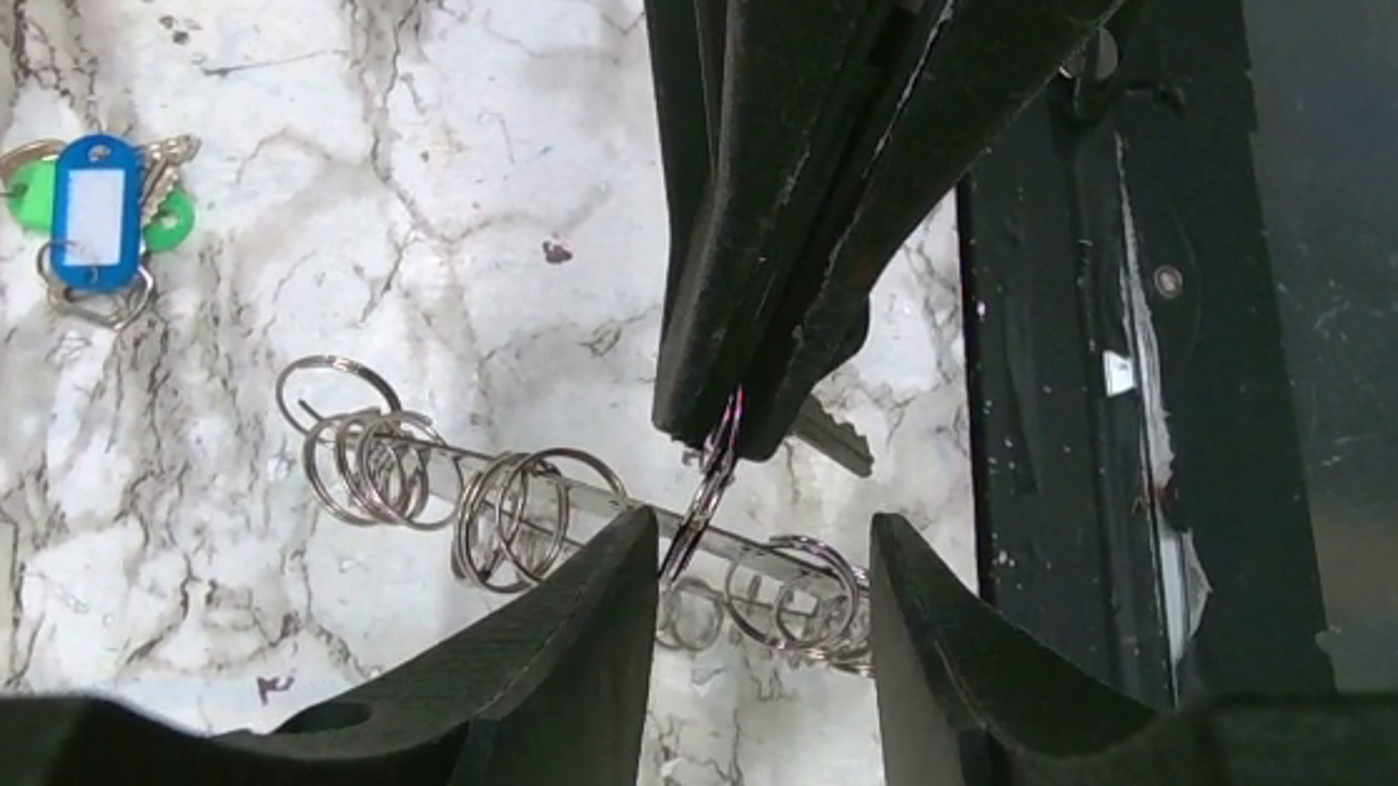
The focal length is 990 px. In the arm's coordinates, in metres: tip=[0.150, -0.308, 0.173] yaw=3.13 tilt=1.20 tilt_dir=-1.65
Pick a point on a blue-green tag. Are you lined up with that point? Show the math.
Blue-green tag: pixel (93, 214)
Spot straight below the gripper: (687, 636)
Error right in the image ≈ -0.179 m
Error up in the image ≈ 0.115 m
Image right, in the arm's axes = (cos(yaw), sin(yaw)) = (cos(3.13), sin(3.13)) = (-1.000, 0.012)
Image up, in the arm's axes = (-sin(yaw), cos(yaw)) = (-0.012, -1.000)
Move = error right × image right + error up × image up = -0.179 × (-1.000, 0.012) + 0.115 × (-0.012, -1.000) = (0.178, -0.117) m
Target = tip + move = (0.150, -0.308) + (0.178, -0.117) = (0.328, -0.425) m
Distance to move = √(0.178² + (-0.117)²) = 0.213 m
Lined up (within 0.02 m)? 0.213 ≥ 0.02, so no
